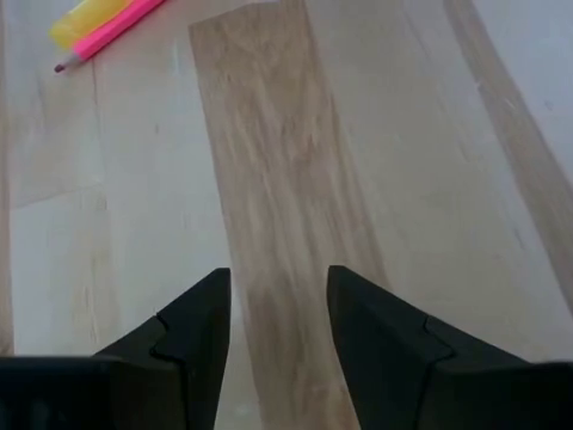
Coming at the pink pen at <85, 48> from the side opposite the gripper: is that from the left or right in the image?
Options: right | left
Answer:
left
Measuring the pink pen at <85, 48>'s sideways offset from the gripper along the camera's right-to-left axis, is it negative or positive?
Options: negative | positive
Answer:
positive
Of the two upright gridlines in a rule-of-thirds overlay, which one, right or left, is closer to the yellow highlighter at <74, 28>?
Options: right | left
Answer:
left
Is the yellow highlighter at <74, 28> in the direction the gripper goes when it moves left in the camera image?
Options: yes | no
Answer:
yes
